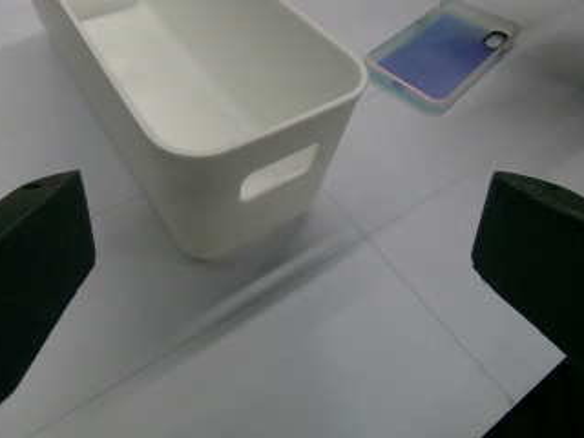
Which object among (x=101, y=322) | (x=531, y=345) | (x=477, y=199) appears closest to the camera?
(x=101, y=322)

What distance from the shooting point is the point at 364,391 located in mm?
189

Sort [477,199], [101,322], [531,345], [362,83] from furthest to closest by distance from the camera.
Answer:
[477,199] → [531,345] → [101,322] → [362,83]

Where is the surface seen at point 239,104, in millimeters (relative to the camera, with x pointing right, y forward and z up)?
(-37, 276, 80)

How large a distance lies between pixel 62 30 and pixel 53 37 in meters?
0.075

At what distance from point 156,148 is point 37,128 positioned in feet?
0.558

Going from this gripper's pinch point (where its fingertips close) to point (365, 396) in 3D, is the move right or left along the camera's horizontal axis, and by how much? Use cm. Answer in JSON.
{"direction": "right", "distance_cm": 3.9}

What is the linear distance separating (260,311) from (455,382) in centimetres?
10.0

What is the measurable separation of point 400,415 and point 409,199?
0.127 meters

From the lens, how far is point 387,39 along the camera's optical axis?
353 mm

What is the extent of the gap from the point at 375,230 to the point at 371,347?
7.0 centimetres

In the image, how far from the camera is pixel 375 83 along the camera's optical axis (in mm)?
318

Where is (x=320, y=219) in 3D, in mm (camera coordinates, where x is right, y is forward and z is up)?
(16, 239, -1)

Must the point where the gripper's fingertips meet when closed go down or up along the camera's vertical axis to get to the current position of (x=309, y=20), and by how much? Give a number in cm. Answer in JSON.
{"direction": "up", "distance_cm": 8.8}

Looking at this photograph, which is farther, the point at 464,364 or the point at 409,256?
the point at 409,256

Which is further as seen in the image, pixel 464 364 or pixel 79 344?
pixel 464 364

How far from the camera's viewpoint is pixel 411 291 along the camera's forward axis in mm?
222

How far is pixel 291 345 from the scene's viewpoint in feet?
0.641

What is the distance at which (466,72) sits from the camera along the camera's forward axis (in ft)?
1.110

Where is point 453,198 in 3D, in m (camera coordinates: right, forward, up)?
(0.102, 0.263, 0.013)

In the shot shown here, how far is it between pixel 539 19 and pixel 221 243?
0.395 m

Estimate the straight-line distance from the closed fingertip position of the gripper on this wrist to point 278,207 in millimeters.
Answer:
97

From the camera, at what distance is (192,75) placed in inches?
11.53

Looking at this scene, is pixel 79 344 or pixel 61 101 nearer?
pixel 79 344

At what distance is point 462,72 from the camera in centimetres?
33.8

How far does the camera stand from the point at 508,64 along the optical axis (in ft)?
1.156

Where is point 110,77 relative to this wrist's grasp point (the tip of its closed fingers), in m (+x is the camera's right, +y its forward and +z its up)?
(-0.066, 0.040, 0.050)
